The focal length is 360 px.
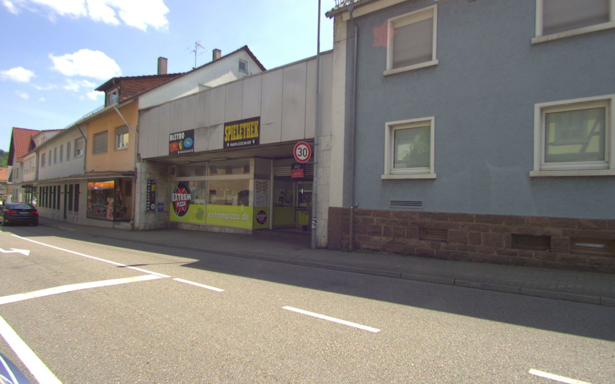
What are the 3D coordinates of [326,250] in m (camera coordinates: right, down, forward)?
(0.53, 1.66, 10.48)

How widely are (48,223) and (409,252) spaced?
94.3ft

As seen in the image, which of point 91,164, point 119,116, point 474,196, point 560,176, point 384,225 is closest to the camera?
point 560,176

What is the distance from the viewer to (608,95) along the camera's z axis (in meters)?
6.94

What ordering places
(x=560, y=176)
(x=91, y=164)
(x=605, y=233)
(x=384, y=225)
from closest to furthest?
(x=605, y=233) → (x=560, y=176) → (x=384, y=225) → (x=91, y=164)

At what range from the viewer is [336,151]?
10564 millimetres

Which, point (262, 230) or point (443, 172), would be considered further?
point (262, 230)

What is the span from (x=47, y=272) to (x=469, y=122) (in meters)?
9.71

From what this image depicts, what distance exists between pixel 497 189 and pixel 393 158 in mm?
2604

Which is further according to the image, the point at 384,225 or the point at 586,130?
the point at 384,225

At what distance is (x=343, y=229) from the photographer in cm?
1030

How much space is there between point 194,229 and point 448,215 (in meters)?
12.6

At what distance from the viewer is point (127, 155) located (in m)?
19.3

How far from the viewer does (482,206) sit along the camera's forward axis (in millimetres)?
8172

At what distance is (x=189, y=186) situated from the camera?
20279 millimetres

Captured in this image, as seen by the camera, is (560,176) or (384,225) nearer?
(560,176)

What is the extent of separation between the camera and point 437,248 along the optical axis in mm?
8695

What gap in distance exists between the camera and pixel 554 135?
7579mm

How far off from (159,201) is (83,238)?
3.87m

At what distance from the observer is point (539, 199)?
7540 millimetres

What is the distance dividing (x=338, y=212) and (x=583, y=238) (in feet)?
18.0

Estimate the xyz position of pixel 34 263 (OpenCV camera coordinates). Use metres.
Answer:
(-6.71, 1.70, 8.70)

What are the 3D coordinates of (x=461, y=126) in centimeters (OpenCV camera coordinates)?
(354, -147, 850)
